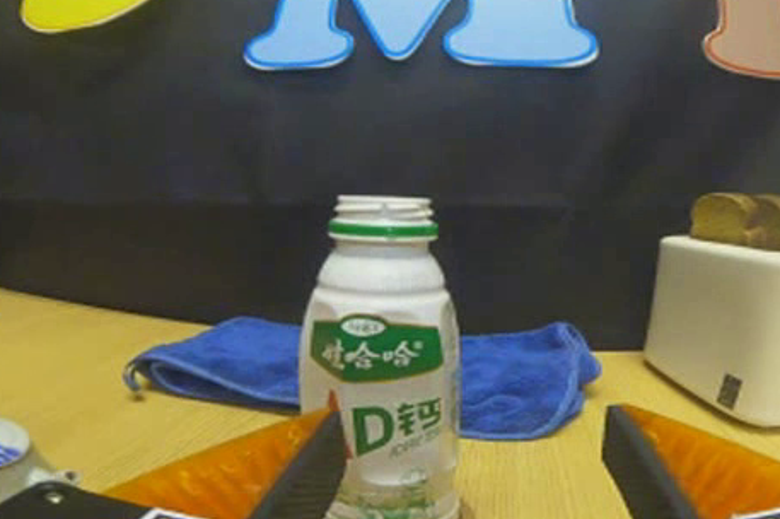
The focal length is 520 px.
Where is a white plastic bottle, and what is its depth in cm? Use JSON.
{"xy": [381, 340], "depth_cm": 17.7}
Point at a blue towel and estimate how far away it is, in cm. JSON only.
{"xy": [229, 366], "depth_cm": 36.2}
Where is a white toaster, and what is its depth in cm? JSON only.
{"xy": [768, 320], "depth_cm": 30.0}
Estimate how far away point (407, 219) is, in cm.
18.8
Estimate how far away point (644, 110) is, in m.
0.47
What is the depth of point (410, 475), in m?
0.19
